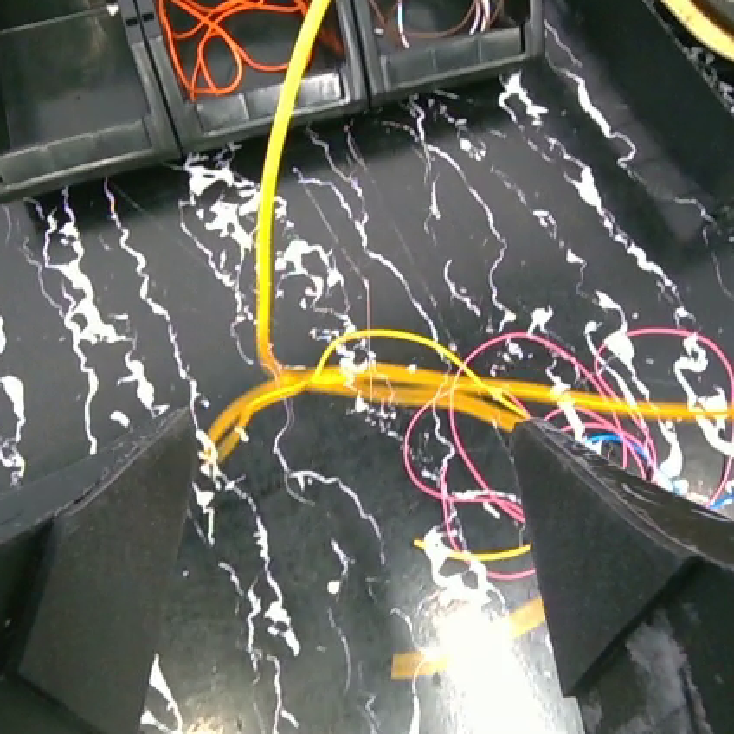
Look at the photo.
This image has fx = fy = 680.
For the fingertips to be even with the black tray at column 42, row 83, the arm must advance 36cm.
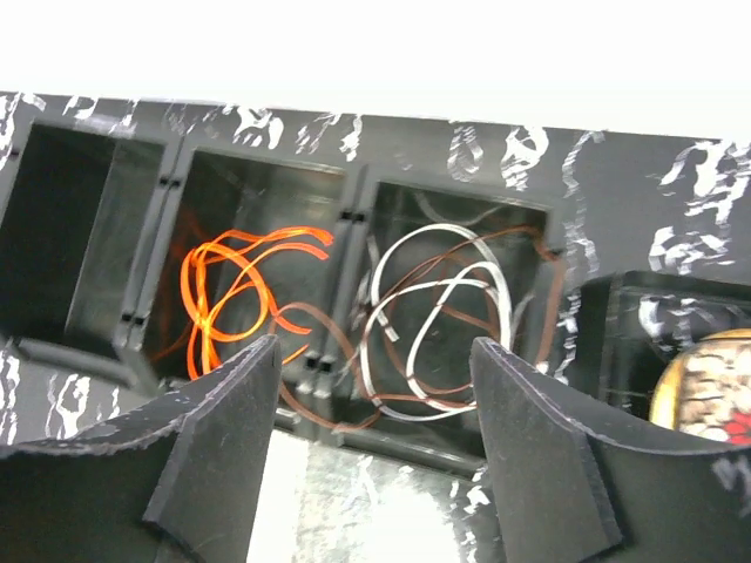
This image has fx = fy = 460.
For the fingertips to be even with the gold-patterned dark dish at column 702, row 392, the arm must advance 4cm.
